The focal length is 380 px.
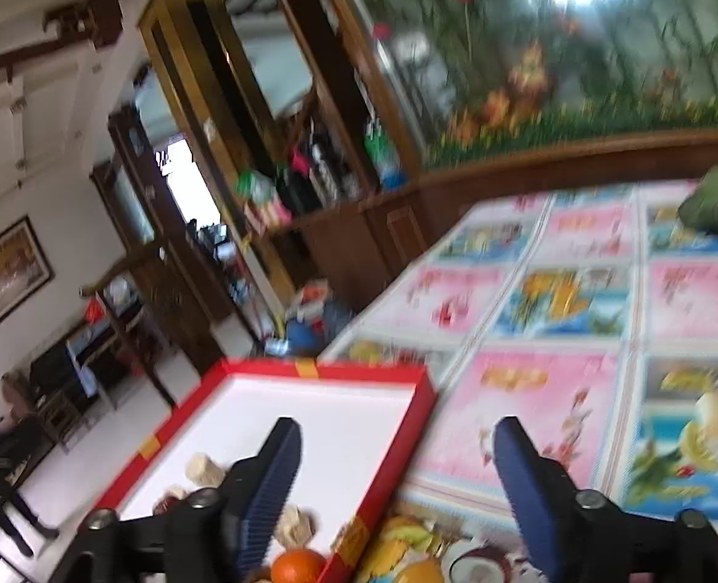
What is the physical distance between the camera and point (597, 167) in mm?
1006

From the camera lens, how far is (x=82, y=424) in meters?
2.979

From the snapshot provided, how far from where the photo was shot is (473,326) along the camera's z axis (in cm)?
35.4

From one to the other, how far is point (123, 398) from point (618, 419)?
399.8 cm

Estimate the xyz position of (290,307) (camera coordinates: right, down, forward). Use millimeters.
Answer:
(-383, 88, 2113)

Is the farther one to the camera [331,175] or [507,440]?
[331,175]

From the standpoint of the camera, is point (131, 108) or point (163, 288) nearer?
point (163, 288)

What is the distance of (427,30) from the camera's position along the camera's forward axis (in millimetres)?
1178

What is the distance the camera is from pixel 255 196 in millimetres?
1955

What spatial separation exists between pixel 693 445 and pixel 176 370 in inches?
140.75

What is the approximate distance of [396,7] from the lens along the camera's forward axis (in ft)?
3.907

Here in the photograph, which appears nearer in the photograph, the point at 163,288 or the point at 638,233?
the point at 638,233

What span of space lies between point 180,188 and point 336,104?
3690 mm

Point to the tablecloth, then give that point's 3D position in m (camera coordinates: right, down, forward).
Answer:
[708, 305], at (0.289, 0.003, 0.216)

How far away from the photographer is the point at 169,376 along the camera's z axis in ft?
10.024

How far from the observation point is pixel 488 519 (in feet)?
0.566

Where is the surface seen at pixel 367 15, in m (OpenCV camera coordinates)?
(0.004, -1.147, 1.268)

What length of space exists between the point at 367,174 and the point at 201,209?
138.95 inches
